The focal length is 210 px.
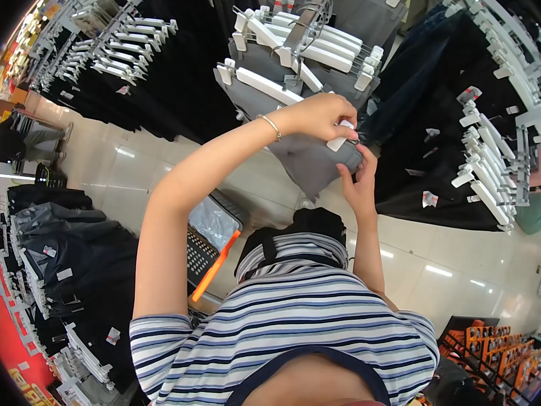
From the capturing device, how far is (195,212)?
1.308 metres

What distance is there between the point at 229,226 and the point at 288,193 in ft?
1.709

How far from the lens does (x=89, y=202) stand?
180.7cm

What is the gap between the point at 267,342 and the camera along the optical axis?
185 millimetres

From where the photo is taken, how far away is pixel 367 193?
343mm

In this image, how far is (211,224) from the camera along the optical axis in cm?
130.1

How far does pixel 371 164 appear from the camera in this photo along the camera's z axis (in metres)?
0.324

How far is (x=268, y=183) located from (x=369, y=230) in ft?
4.130

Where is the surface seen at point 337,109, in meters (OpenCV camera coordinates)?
(0.093, -0.132, 0.264)

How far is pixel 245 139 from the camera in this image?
0.259m

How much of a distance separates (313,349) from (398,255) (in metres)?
1.570

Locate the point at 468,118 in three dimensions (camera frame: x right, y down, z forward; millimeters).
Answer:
(443, -193, 276)

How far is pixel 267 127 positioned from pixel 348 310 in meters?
0.257

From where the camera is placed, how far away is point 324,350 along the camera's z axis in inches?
6.23

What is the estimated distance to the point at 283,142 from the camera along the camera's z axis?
46.6 centimetres

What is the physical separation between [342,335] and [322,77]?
47.8cm

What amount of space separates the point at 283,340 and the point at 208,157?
0.231m

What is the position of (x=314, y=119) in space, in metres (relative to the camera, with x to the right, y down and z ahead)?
(0.061, -0.116, 0.272)
